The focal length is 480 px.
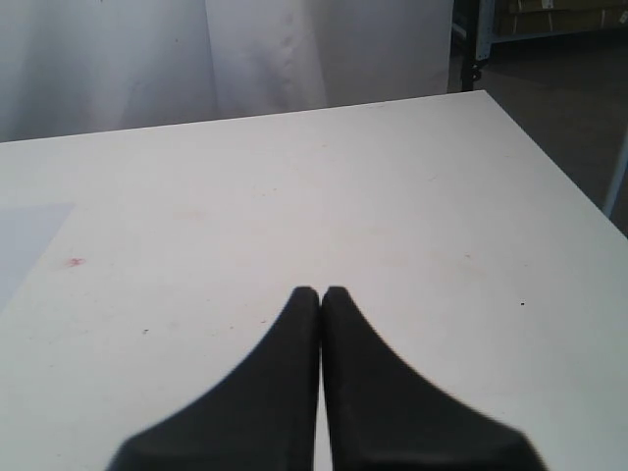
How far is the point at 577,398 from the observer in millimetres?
292

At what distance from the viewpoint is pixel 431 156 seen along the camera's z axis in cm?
54.9

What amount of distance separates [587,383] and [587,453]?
48 millimetres

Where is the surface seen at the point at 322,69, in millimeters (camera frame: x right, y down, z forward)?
(18, -271, 896)

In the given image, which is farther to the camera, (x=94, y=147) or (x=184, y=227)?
(x=94, y=147)

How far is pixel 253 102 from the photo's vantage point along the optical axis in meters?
0.863

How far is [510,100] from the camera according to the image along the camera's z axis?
2407 millimetres

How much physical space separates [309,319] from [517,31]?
304.0 cm

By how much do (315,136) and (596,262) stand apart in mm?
348

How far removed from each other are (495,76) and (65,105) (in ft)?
7.849

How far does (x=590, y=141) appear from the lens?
200.7 cm

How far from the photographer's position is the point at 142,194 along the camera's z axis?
0.532 meters

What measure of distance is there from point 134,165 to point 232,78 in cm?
32.0

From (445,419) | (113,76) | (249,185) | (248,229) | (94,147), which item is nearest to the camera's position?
(445,419)

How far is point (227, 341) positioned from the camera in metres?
0.350

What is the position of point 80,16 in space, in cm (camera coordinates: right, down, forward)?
(-38.0, -32.7, 80.0)

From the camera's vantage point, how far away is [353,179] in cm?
52.3

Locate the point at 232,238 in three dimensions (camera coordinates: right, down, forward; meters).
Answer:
(-0.075, 0.022, 0.451)

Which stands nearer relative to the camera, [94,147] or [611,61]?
[94,147]

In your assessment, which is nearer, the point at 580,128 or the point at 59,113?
the point at 59,113

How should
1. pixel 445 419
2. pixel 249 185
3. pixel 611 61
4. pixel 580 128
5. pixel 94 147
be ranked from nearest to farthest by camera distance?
pixel 445 419 → pixel 249 185 → pixel 94 147 → pixel 580 128 → pixel 611 61

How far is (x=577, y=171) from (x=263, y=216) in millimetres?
1717

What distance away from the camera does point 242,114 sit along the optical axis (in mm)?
880
